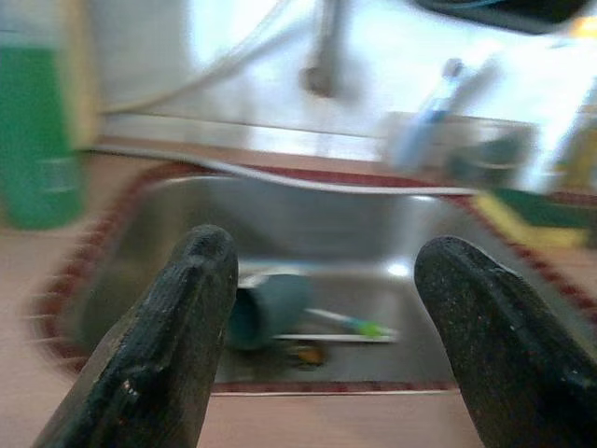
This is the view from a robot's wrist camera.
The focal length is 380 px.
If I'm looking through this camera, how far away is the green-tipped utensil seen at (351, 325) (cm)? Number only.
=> 48.3
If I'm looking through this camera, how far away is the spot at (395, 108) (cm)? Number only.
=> 56.3
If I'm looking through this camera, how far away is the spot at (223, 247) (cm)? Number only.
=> 9.5
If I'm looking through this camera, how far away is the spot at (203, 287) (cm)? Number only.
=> 7.3
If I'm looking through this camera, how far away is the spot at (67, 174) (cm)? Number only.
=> 29.8
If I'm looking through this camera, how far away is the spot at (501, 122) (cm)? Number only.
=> 56.9
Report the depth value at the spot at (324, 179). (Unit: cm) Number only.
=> 50.7
